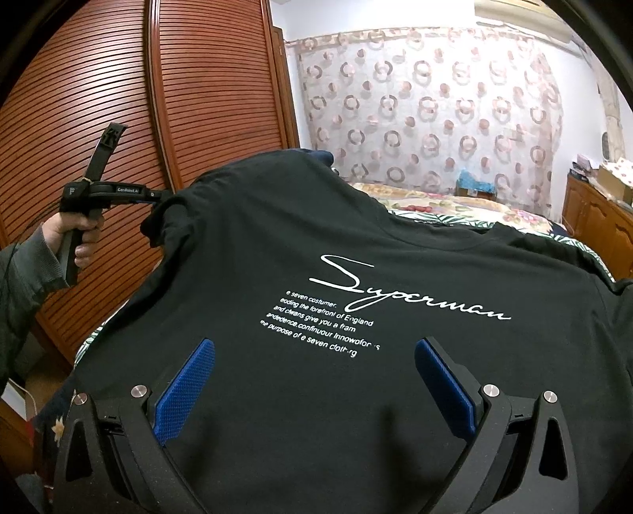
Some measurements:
Q1. checking depth order, the surface at [239, 390] or the surface at [350, 85] nearer the camera?
A1. surface at [239, 390]

Q2. The surface at [348, 216] and the surface at [152, 404]: distance? [mm] Just the number.
A2. 351

Q3. Could you check which is nearer to the camera, the surface at [434, 138] or the surface at [152, 404]?
A3. surface at [152, 404]

Q4. what depth is the surface at [348, 216] at
[mm] Just the number.
A4. 371

